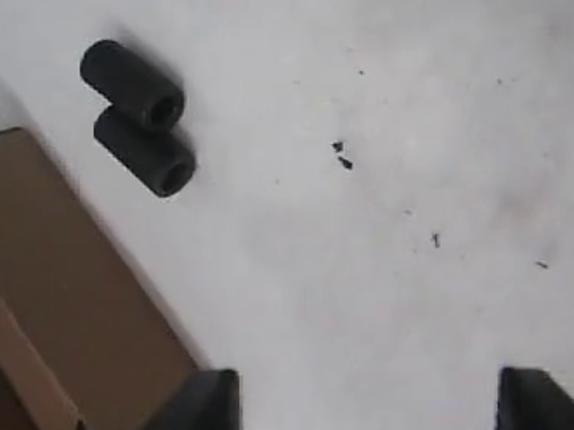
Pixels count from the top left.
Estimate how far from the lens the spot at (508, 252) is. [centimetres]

22.1

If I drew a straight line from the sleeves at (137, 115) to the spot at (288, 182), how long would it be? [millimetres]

55

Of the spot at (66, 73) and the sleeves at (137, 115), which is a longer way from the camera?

spot at (66, 73)

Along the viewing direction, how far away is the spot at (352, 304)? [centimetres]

26.6

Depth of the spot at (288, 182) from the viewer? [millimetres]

267

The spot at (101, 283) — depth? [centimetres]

33.5

